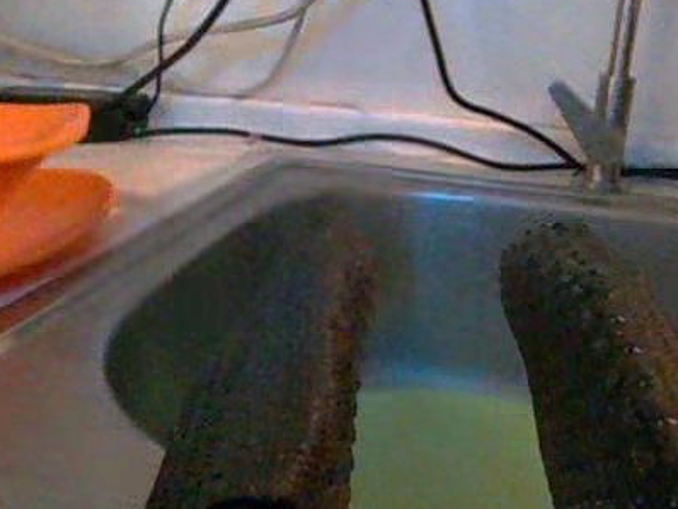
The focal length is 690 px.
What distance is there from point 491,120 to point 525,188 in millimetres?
82

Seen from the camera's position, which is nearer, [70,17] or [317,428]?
[317,428]

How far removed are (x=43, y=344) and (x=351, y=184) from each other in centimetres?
28.1

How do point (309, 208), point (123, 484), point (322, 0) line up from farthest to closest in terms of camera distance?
point (322, 0) → point (309, 208) → point (123, 484)

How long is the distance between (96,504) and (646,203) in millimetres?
428

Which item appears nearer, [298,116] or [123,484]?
[123,484]

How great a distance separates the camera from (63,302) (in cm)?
29.4

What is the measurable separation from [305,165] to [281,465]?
0.48 metres

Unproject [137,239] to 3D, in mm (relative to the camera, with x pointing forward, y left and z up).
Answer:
(374, 107, 9)

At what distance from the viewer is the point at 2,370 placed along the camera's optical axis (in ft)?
0.80

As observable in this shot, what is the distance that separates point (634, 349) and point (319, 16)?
1.752 ft

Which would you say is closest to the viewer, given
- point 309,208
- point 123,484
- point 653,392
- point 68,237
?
point 653,392

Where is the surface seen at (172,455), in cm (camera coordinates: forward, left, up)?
(6.7, 1.5, -1.8)

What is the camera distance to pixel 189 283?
357 mm

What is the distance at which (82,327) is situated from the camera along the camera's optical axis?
275 millimetres

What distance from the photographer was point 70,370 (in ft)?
0.81

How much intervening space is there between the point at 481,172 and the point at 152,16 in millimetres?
322

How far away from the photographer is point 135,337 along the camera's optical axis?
301 mm

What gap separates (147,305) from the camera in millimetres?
315

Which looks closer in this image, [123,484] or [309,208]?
[123,484]

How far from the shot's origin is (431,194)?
1.641 feet

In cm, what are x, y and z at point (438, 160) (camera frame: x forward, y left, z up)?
(56.5, -8.4, 7.9)

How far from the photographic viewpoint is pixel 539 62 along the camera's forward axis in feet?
1.74
